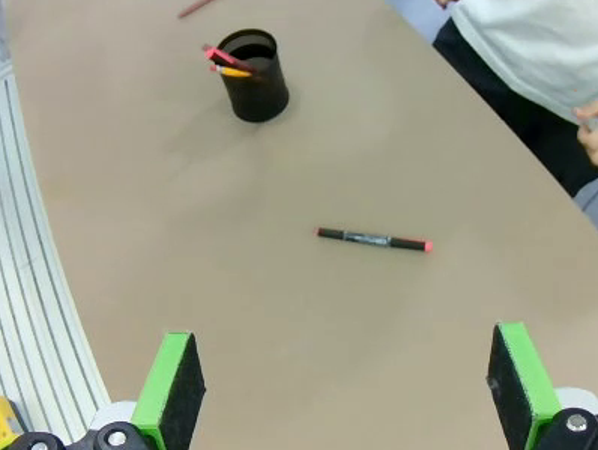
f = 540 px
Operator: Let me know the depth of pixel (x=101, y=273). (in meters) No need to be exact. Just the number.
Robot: 0.67
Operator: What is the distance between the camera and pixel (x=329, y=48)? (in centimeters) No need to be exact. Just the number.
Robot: 77
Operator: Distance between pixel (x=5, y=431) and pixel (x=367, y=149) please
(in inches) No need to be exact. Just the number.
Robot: 26
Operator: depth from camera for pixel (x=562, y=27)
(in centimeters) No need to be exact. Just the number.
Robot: 66
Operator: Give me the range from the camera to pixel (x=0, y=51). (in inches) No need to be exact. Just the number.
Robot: 85
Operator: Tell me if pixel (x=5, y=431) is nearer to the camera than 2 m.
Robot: Yes
